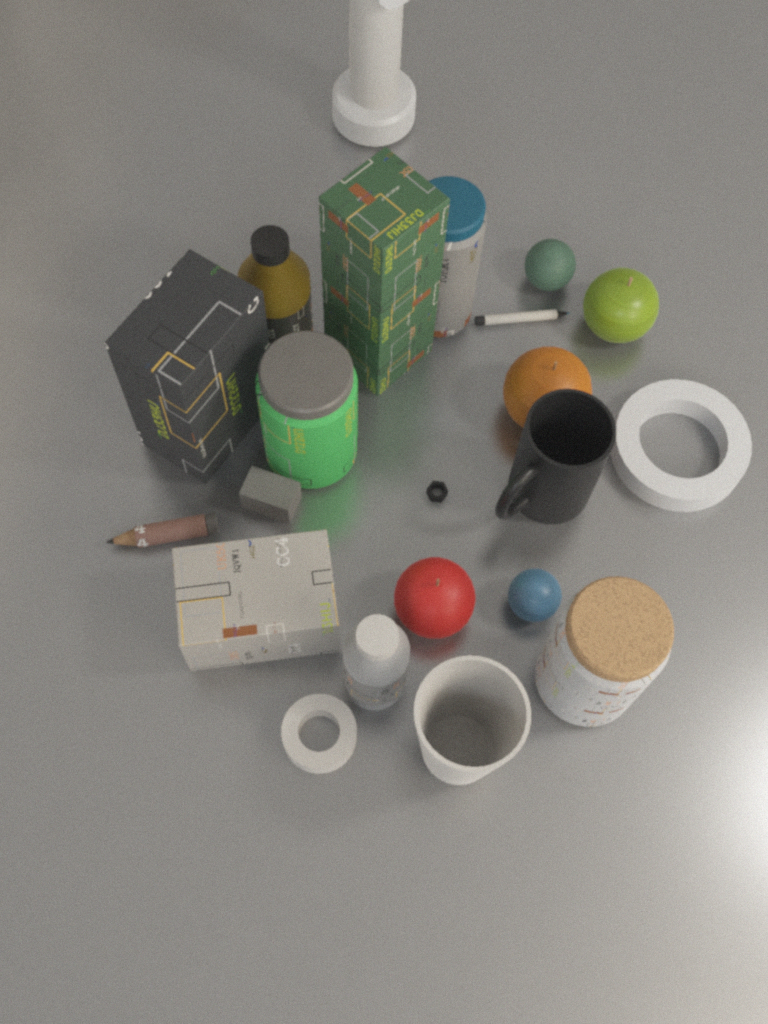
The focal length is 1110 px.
Is the camera more than 70 cm away from the mug located at column 563, row 440? Yes or no?
Answer: yes
Tell me how far it is between the mug located at column 563, row 440 and the cup located at column 470, row 718. In centimetres, please.
Answer: roughly 24.8 cm
Is pixel column 254, row 324 less than 200 cm from the camera? Yes or no?
Answer: yes
Need the farther of the ball located at column 534, row 595 and pixel column 441, row 160 from the camera.
Answer: pixel column 441, row 160
Tell me the distance from the viewpoint to pixel column 701, row 397. In centimetres, please.
Answer: roughly 96.3 cm
Now find how far the ball located at column 534, row 595 is from pixel column 441, row 160. In centimetres, please.
Answer: roughly 47.3 cm
